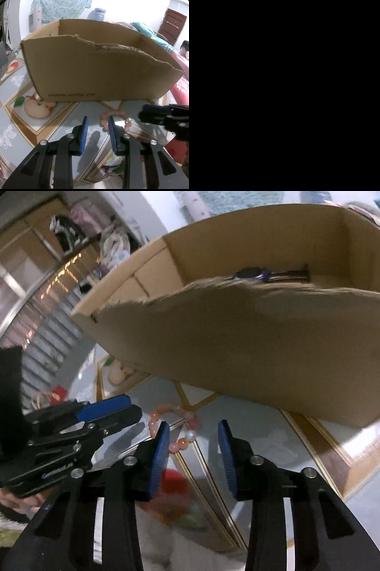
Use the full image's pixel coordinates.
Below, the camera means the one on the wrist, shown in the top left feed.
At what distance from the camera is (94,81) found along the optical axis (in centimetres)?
12.2

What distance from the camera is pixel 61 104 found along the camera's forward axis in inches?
6.08

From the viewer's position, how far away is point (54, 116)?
13.9 centimetres

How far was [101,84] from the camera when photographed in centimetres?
13.0

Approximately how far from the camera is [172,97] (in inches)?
9.06

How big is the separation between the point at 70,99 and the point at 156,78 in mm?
159

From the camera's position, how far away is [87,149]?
0.117 metres

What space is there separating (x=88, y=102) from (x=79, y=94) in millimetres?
31

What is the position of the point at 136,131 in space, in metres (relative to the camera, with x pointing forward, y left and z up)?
(0.146, -0.079, -0.069)

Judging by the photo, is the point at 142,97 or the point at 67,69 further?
the point at 142,97

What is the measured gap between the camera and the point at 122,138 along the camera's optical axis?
73 mm

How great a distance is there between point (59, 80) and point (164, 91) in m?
0.231

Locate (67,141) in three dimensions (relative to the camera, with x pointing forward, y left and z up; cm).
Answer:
(7.0, 2.4, -4.2)

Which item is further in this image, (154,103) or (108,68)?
(154,103)

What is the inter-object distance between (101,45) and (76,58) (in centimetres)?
2.9

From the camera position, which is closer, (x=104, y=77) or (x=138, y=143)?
(x=138, y=143)

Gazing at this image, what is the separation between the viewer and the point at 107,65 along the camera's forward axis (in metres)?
0.102
